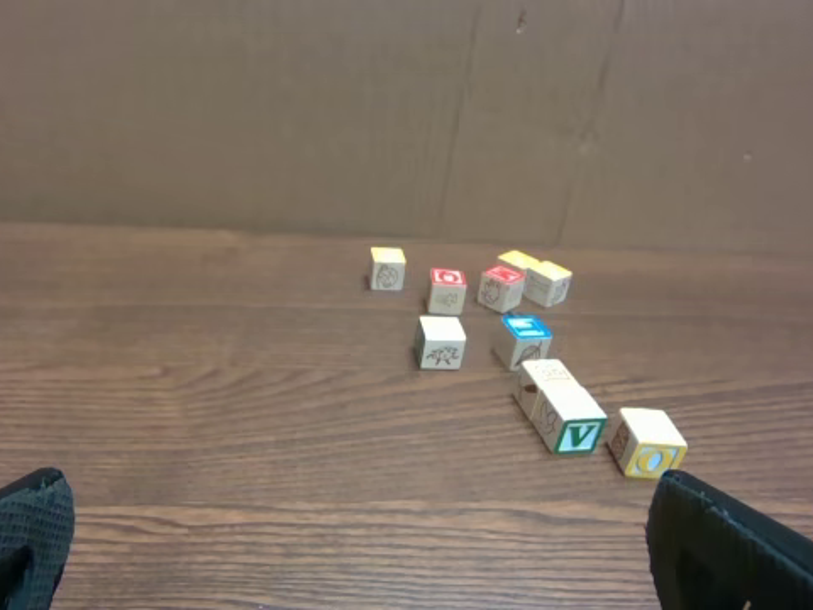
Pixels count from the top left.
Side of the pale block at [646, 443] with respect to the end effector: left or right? right
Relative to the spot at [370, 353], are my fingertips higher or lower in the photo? lower
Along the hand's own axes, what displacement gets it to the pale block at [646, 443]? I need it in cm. right 17.1 centimeters; down 13.9 centimeters; forward 18.1 centimeters
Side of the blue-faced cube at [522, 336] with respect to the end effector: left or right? right
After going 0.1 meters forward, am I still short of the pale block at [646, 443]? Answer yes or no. yes
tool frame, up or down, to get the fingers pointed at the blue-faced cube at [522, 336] down
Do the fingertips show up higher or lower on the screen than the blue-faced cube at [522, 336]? lower
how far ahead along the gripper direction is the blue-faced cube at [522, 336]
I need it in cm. 28.4 centimeters
